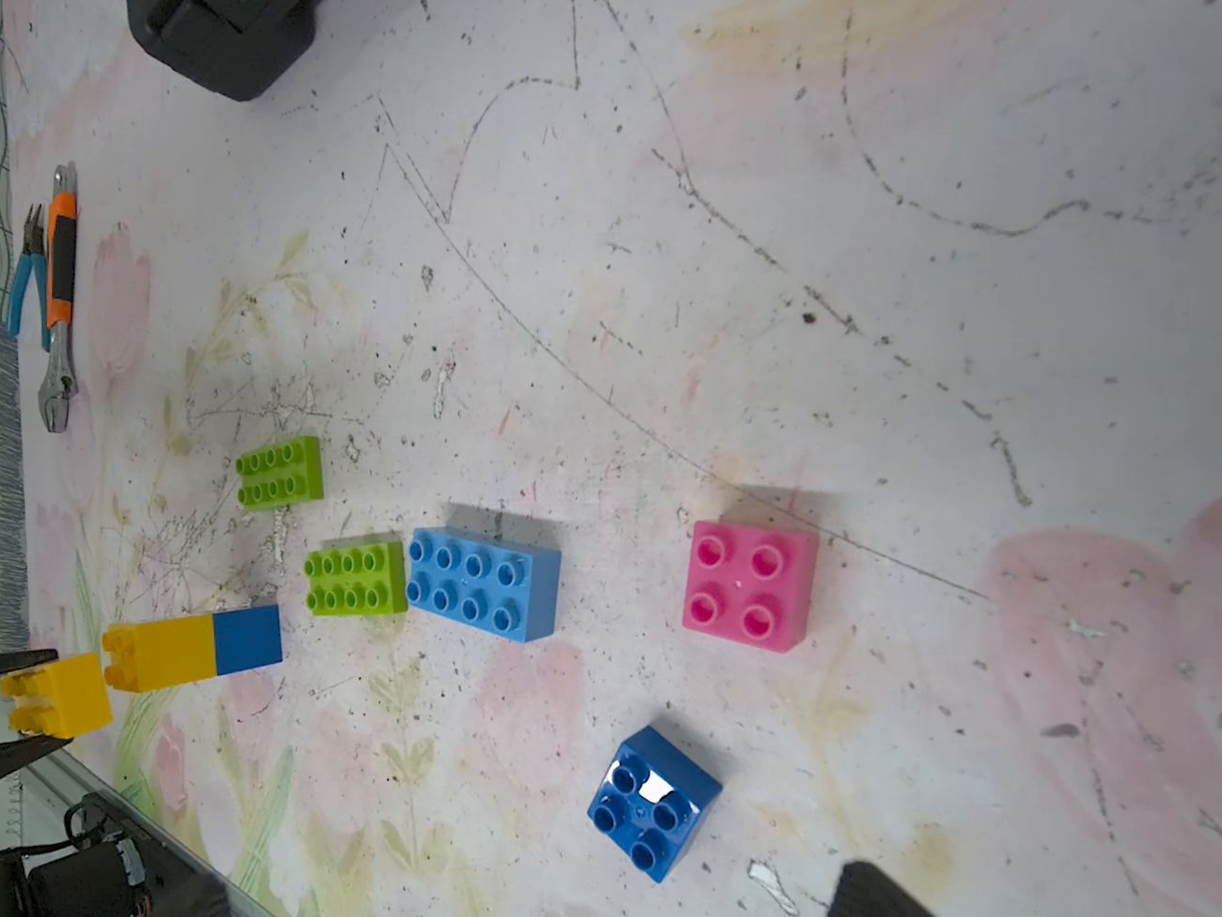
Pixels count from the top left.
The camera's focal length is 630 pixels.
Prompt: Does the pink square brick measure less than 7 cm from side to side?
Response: yes

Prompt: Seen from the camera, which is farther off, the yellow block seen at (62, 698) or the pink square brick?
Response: the yellow block

